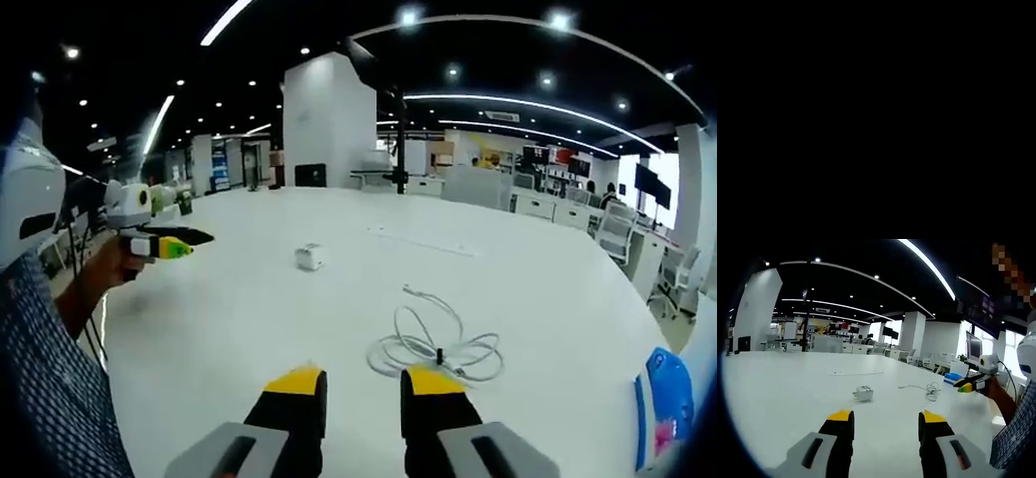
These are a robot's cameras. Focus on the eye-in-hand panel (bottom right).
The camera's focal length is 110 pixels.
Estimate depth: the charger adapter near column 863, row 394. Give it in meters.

0.272

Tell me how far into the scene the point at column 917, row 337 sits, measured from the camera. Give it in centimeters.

441.9

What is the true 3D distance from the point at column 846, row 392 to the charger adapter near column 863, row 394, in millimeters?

79

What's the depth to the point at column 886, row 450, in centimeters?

13.3

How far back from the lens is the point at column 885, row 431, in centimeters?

18.0

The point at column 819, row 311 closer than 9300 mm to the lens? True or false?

True.

